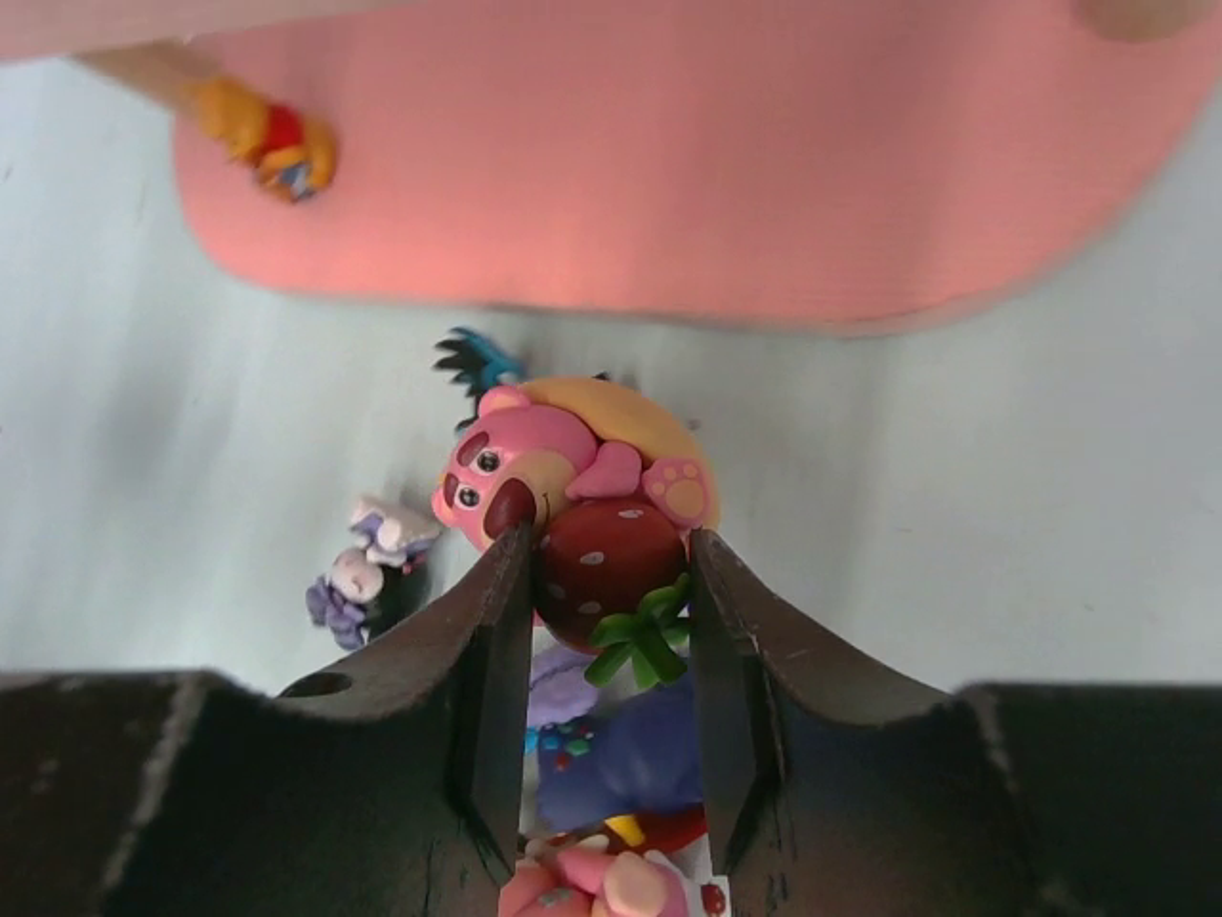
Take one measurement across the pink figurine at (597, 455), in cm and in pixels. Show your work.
Physical size ≈ 5.4 cm
Edge pixels: (446, 470), (697, 446)
Size in the image = sqrt((697 - 446)^2 + (470 - 446)^2) = 252 px
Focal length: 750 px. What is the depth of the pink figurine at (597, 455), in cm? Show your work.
Depth = focal length * physical size / size in the image = 750 * 5.4 / 252 = 16.1 cm
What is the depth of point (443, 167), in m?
0.268
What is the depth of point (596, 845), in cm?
22.4
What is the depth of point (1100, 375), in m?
0.202
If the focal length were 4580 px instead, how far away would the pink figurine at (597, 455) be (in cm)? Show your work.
Depth = focal length * physical size / size in the image = 4580 * 5.4 / 252 = 98.1 cm
